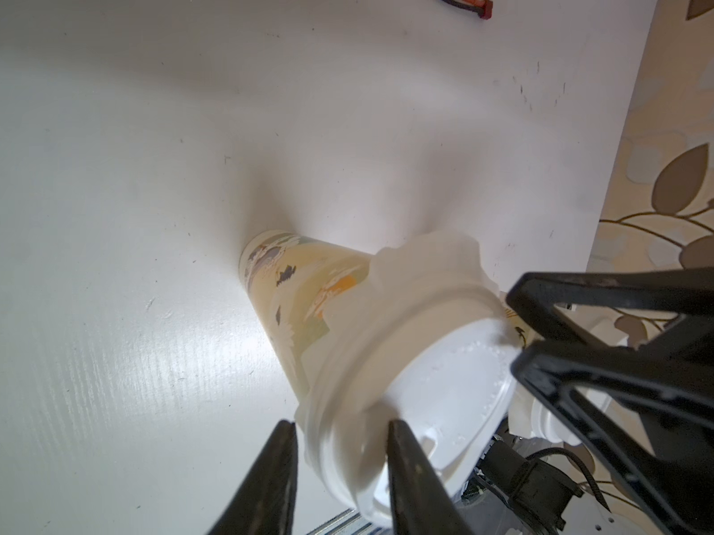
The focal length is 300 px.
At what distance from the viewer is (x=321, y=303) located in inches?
4.91

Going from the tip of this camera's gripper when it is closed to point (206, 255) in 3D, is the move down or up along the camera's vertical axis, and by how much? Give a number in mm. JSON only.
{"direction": "up", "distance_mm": 59}

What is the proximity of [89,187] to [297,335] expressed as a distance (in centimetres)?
15.7

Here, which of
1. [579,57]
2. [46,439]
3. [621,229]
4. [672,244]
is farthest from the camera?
[621,229]

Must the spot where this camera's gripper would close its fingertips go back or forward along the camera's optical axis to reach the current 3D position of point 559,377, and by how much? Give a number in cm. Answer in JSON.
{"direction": "forward", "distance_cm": 2.3}

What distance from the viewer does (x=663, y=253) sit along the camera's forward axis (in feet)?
1.876

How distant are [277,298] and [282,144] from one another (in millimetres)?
125

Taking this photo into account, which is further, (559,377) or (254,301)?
(254,301)

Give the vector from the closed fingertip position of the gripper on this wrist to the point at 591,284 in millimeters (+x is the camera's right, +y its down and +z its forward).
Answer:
(100, -44, 33)

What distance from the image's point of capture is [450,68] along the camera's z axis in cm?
29.7

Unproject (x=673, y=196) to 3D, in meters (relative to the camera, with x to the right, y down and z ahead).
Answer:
(0.556, -0.118, 0.556)

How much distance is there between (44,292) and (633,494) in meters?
0.306

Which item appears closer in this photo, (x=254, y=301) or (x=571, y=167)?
(x=254, y=301)

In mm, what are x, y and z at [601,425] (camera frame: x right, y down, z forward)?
(93, 57, 119)

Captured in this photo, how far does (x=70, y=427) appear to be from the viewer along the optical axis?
193 millimetres

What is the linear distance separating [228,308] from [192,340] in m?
0.034

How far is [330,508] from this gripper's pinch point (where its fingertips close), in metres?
0.350

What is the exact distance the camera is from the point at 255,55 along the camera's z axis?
20.0 centimetres

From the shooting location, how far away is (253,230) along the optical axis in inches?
9.04

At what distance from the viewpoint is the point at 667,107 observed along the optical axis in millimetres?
548

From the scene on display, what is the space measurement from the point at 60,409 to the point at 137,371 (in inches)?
1.81

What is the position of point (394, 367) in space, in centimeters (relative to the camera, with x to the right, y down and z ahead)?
(1.1, 2.9, 9.2)

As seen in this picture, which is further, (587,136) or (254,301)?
(587,136)

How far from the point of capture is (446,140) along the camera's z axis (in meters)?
0.317

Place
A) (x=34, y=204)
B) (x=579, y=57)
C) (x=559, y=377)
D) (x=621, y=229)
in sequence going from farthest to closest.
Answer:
1. (x=621, y=229)
2. (x=579, y=57)
3. (x=34, y=204)
4. (x=559, y=377)

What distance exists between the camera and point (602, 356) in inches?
4.23

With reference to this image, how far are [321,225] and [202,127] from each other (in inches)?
4.37
